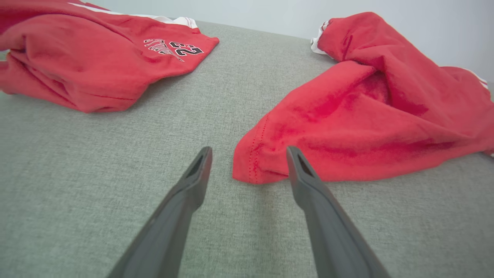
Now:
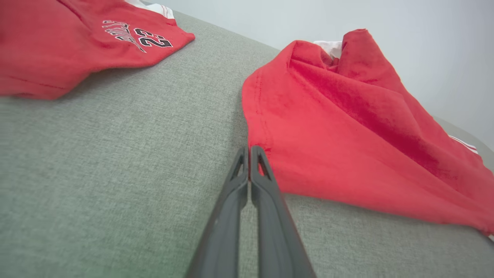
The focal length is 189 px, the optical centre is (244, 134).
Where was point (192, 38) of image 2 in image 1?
[217, 42]
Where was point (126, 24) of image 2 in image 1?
[162, 40]
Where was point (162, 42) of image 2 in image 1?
[194, 50]
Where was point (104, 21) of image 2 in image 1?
[144, 41]
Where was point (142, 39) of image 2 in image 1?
[178, 50]
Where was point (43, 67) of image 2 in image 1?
[117, 84]
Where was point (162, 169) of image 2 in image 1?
[219, 153]
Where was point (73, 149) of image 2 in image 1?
[149, 145]
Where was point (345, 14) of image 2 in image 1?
out of view
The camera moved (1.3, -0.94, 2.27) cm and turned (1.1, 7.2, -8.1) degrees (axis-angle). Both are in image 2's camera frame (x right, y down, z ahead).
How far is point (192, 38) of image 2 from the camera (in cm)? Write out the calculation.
Same point in image 1: (217, 42)
Lens distortion: small
Without the rotation = (217, 42) rotated by (-1.1, -7.2, 8.1) degrees = (206, 40)
Disparity in x = 206 − 192 = 14 px
Pixels from centre = 206 − 244 = -38 px
Depth = (focal length × move right − pixels from centre × move ahead) / disparity = (189 × 1.3 − (-38) × 2.27) / 14 = (245.7 − (-86.26)) / 14 = 331.96 / 14 = 23.7 cm
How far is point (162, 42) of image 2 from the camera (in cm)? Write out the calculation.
Same point in image 1: (194, 50)
Lens distortion: small
Without the rotation = (194, 50) rotated by (-1.1, -7.2, 8.1) degrees = (181, 43)
Disparity in x = 181 − 162 = 19 px
Pixels from centre = 181 − 244 = -63 px
Depth = (focal length × move right − pixels from centre × move ahead) / disparity = (189 × 1.3 − (-63) × 2.27) / 19 = (245.7 − (-143.01)) / 19 = 388.71 / 19 = 20.5 cm
